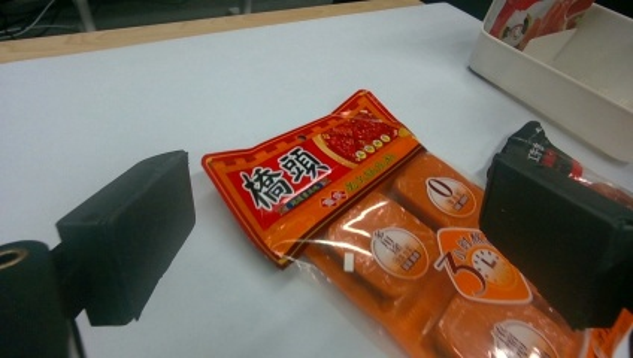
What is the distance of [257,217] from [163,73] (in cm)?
18.6

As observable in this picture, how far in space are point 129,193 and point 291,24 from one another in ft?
1.324

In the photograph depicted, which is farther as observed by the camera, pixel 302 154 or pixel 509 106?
pixel 509 106

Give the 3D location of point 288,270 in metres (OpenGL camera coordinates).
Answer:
(-0.016, -0.054, -0.193)

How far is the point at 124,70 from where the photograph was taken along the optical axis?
290mm

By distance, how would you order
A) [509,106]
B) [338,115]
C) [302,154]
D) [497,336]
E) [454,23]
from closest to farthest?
[497,336]
[302,154]
[338,115]
[509,106]
[454,23]

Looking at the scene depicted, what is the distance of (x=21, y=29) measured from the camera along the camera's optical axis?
1388 mm

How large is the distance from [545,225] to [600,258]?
0.47 inches

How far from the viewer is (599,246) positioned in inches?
2.39

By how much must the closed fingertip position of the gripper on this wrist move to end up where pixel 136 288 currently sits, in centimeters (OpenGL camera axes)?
(-4.1, -2.7, 4.2)

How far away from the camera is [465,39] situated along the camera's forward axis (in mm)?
498

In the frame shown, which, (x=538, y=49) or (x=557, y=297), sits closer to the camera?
(x=557, y=297)

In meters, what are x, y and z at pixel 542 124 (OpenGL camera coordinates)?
(0.257, 0.062, -0.366)

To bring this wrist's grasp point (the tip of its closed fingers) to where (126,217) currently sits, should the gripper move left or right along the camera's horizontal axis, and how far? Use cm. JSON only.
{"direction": "left", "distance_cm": 4.2}

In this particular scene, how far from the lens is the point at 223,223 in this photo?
20.6 centimetres

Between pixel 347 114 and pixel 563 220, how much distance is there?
24.4 centimetres

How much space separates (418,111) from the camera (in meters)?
0.337

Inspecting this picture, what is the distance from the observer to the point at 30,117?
0.234 m

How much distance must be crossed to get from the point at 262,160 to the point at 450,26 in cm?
45.6

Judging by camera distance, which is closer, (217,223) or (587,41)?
(217,223)

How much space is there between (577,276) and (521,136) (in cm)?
29.7

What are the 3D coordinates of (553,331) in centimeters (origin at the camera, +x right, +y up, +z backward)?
(12.8, -8.3, -17.4)

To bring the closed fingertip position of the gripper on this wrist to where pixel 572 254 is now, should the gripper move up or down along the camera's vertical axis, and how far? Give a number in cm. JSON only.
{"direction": "down", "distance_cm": 2.0}

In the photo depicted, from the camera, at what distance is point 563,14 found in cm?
38.6

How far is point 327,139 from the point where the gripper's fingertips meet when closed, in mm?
163

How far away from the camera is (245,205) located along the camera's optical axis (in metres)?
0.201

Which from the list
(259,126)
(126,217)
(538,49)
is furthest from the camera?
(538,49)
